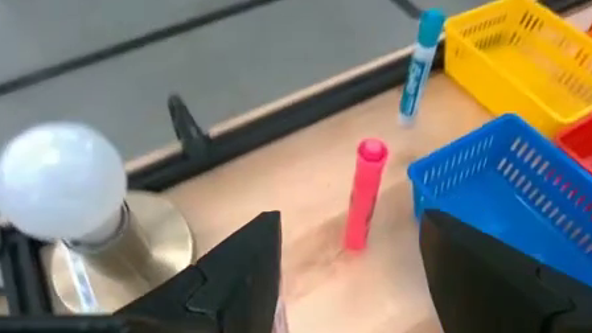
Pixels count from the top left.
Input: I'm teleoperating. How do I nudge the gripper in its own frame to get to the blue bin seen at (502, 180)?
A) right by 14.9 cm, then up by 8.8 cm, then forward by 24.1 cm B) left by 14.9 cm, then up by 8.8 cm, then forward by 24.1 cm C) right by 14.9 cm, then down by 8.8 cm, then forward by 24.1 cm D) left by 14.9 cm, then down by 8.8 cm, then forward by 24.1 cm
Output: C
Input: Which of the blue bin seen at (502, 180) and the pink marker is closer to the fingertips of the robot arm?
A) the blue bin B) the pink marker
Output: B
